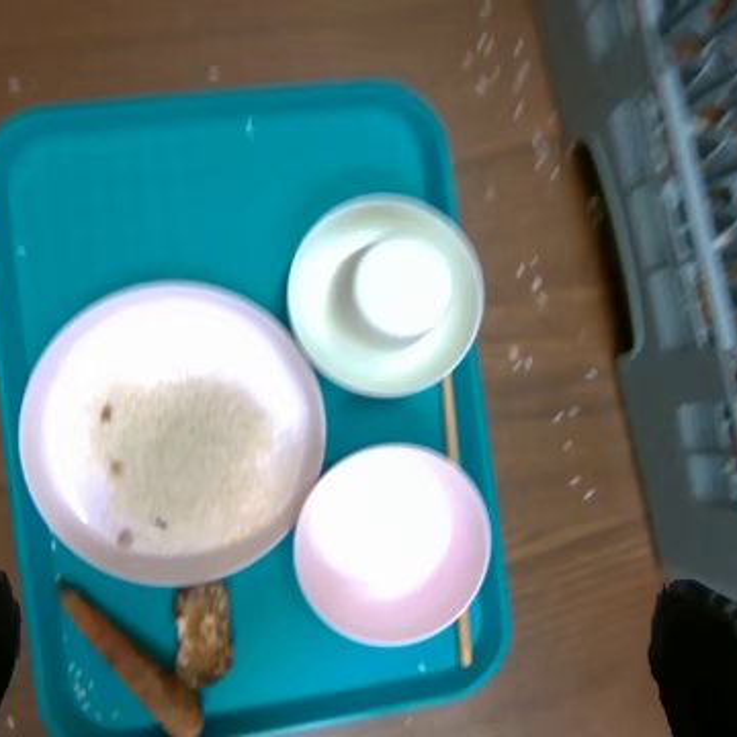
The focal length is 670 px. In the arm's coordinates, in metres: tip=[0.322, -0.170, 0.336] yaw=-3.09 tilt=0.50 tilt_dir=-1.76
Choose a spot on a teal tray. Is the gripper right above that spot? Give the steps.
Teal tray: at (146, 187)
Spot straight below the gripper: (266, 438)
Gap right in the picture ~ -0.080 m
Gap up in the picture ~ 0.162 m
Picture right, in the arm's axes = (cos(yaw), sin(yaw)) = (cos(-3.09), sin(-3.09)) = (-0.999, -0.052)
Picture up, in the arm's axes = (-sin(yaw), cos(yaw)) = (0.052, -0.999)
Move = gap right * picture right + gap up * picture up = -0.080 * (-0.999, -0.052) + 0.162 * (0.052, -0.999) = (0.088, -0.158) m
Target = tip + move = (0.322, -0.170) + (0.088, -0.158) = (0.410, -0.328) m
Distance to move = sqrt(0.088**2 + (-0.158)**2) = 0.181 m
Lined up (within 0.02 m)? 0.181 >= 0.02, so no
